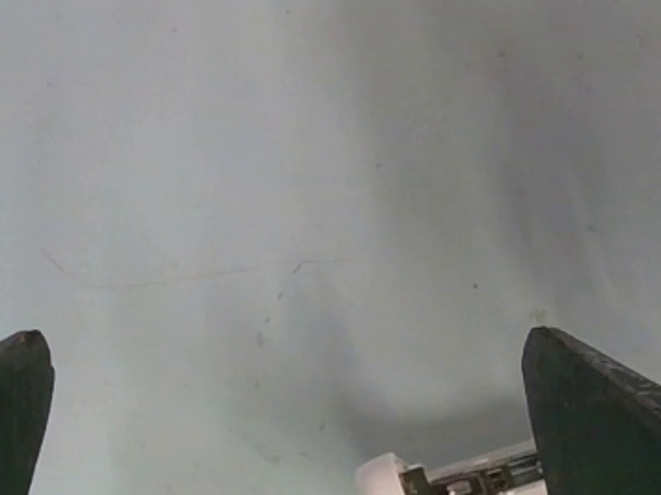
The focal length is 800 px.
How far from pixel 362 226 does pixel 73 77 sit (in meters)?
0.196

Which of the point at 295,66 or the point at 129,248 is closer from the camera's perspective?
the point at 129,248

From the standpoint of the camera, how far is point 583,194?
0.493 m

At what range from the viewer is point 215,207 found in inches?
17.75

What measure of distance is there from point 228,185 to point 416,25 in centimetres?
18.0

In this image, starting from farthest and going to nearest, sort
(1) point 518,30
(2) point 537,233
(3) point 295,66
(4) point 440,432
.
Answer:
(1) point 518,30, (3) point 295,66, (2) point 537,233, (4) point 440,432

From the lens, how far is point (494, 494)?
1.232ft

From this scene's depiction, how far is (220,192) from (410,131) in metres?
0.126

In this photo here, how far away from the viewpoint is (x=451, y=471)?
389 mm

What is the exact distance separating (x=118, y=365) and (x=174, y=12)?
0.239 m

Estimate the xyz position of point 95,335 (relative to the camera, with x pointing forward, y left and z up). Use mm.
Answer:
(407, 121, -45)

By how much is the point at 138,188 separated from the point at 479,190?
0.200m

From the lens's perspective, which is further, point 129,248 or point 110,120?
point 110,120

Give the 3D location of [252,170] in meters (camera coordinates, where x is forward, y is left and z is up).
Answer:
(0.466, 0.046, 0.045)

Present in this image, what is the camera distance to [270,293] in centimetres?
43.2

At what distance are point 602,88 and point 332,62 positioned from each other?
7.10 inches

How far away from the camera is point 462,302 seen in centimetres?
44.7

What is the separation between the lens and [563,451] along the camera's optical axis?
0.419 ft

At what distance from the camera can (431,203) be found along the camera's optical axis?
47.3 cm

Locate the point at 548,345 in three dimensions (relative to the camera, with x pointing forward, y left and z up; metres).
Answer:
(0.137, -0.037, -0.017)

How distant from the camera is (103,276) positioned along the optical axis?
0.422m

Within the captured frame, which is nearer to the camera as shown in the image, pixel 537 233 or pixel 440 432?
pixel 440 432

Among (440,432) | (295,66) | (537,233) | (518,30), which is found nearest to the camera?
(440,432)
